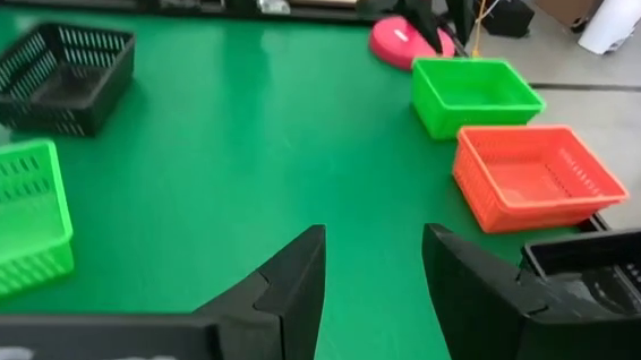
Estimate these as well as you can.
Determine whether the orange-red basket at (x=536, y=182) is positioned to the right of the gripper in the frame.
Yes
The orange-red basket at (x=536, y=182): how far in front of the fingers, along the direction the hand points in centimeters?
Around 32.0 centimetres
